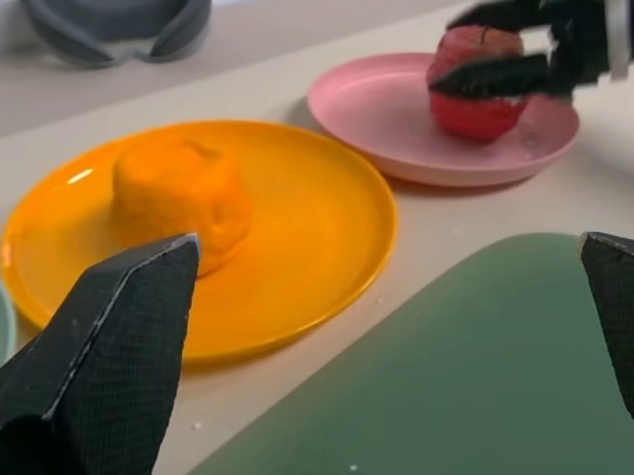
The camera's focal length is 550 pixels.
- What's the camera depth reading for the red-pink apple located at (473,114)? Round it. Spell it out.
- thirty-six centimetres
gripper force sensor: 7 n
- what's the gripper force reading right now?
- the gripper force sensor reads 7 n.
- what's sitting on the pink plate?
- a red apple is on the pink plate, with dark gripper fingers around it.
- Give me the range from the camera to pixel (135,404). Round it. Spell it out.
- seven centimetres
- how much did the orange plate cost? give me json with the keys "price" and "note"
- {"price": null, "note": "can't tell the price from a photo"}
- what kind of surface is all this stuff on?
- a pale, off-white tabletop
